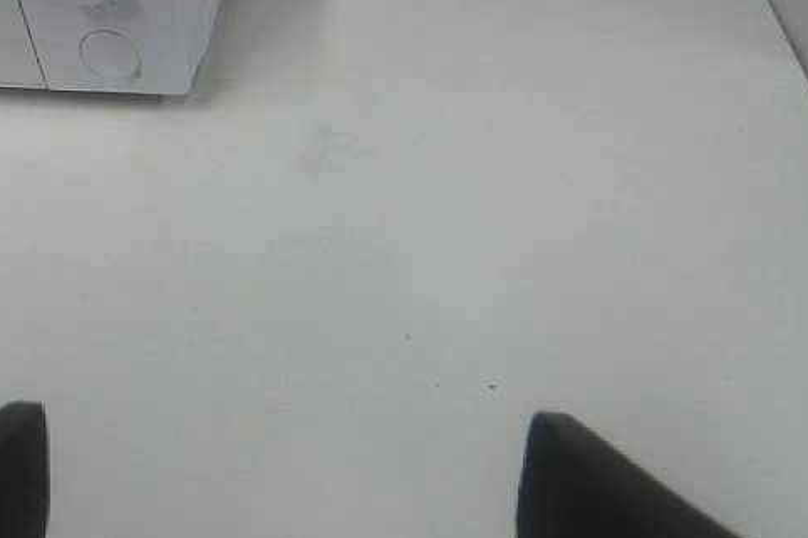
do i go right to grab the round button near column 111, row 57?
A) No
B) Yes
A

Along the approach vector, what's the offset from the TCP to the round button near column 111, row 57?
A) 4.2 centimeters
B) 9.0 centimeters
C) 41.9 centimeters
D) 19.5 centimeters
C

